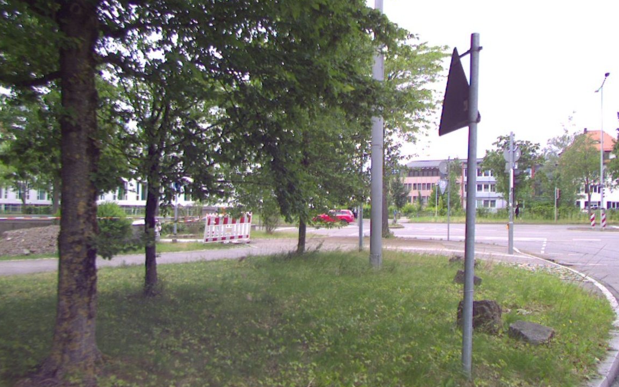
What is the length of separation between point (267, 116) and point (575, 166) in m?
53.0

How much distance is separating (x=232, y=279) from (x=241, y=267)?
204 centimetres

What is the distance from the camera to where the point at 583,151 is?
51.0m

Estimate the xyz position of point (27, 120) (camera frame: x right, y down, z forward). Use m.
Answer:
(-13.04, -3.24, 24.61)

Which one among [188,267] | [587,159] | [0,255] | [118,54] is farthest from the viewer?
[587,159]

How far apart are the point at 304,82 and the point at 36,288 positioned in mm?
6267

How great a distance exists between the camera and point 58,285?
9.15m

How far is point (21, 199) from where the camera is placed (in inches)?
2991

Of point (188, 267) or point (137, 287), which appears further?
point (188, 267)

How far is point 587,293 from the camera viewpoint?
899 cm

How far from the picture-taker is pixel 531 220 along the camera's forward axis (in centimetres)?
5257

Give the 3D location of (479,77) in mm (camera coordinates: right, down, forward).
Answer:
(1447, -953, 4582)

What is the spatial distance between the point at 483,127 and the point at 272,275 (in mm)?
6173

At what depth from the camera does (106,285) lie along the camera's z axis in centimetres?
907

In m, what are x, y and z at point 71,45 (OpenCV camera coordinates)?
(-1.77, -1.06, 3.97)

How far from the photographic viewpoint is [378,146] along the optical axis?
11.1 meters

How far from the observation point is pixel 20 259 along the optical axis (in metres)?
14.0

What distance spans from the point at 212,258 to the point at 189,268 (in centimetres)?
203

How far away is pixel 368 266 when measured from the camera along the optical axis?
10693 millimetres

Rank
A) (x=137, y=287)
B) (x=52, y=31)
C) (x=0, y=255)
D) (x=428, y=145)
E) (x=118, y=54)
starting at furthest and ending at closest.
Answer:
(x=428, y=145) > (x=0, y=255) > (x=137, y=287) > (x=118, y=54) > (x=52, y=31)

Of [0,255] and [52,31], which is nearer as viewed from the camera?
[52,31]

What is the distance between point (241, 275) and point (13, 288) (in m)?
3.88

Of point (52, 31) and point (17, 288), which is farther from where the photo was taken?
point (17, 288)
